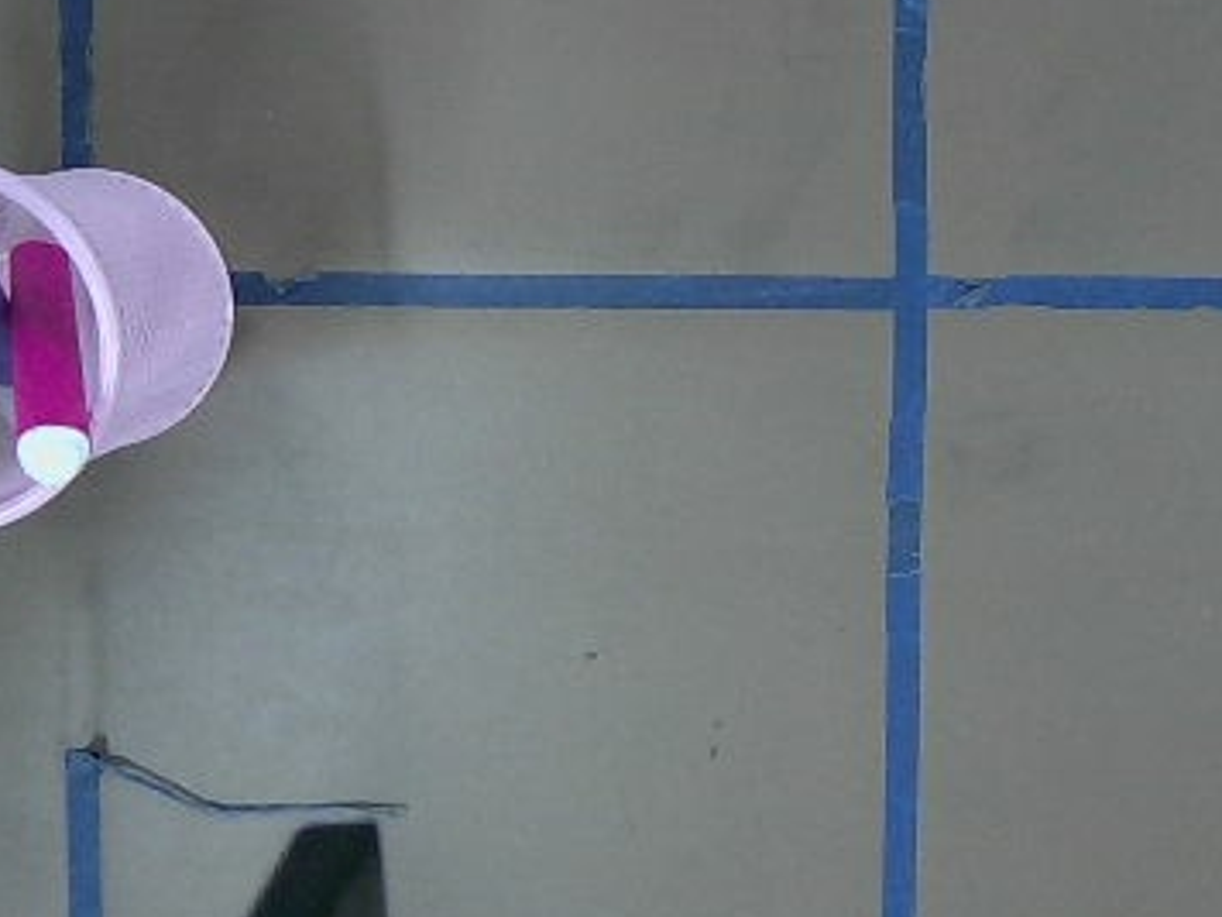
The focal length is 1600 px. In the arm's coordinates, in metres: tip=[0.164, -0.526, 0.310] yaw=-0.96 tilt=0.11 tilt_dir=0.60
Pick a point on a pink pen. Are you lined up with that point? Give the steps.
Pink pen: pixel (42, 293)
Spot straight below the gripper: (785, 470)
Gap right in the image ~ -0.182 m
Gap up in the image ~ 0.056 m
Image right, in the arm's axes = (cos(yaw), sin(yaw)) = (cos(-0.96), sin(-0.96)) = (0.574, -0.819)
Image up, in the arm's axes = (-sin(yaw), cos(yaw)) = (0.819, 0.574)
Move = gap right * image right + gap up * image up = -0.182 * (0.574, -0.819) + 0.056 * (0.819, 0.574) = (-0.059, 0.181) m
New position = tip + move = (0.164, -0.526) + (-0.059, 0.181) = (0.105, -0.345) m
Length of the move = sqrt((-0.059)**2 + 0.181**2) = 0.190 m
Lined up (within 0.02 m)? 0.190 >= 0.02, so no
